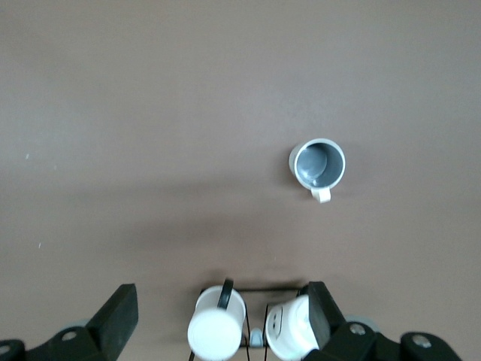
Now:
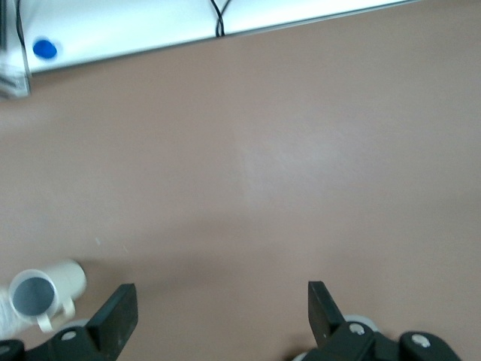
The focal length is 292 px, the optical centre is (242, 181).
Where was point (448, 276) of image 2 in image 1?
[373, 235]
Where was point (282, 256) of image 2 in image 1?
[212, 195]
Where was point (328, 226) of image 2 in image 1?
[261, 171]
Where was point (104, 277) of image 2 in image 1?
[34, 194]
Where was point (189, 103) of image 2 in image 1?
[129, 20]
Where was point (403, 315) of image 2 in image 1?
[322, 266]
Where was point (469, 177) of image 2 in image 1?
[415, 138]
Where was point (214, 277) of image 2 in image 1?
[142, 208]
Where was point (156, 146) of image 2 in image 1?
[92, 64]
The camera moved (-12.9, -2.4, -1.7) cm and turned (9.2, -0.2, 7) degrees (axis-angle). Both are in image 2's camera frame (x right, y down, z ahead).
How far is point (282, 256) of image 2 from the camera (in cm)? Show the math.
In image 1: (212, 195)
Lens distortion: small
Corrected for the turn = (212, 195) rotated by (-9.2, 0.2, -7) degrees = (217, 246)
Shift in x = 217 - 282 = -65 px
Pixels from centre = 217 - 242 = -25 px
Depth = (focal length · move right - pixels from centre · move ahead) / shift = (292 · (-12.9) - (-25) · (-1.7)) / (-65) = (-3766.8 - 42.5) / (-65) = -3809.3 / (-65) = 58.6 cm
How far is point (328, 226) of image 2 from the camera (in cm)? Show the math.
In image 1: (261, 171)
Lens distortion: small
Corrected for the turn = (261, 171) rotated by (-9.2, 0.2, -7) degrees = (264, 216)
Shift in x = 264 - 328 = -64 px
Pixels from centre = 264 - 242 = 22 px
Depth = (focal length · move right - pixels from centre · move ahead) / shift = (292 · (-12.9) - 22 · (-1.7)) / (-64) = (-3766.8 - (-37.4)) / (-64) = -3729.4 / (-64) = 58.3 cm
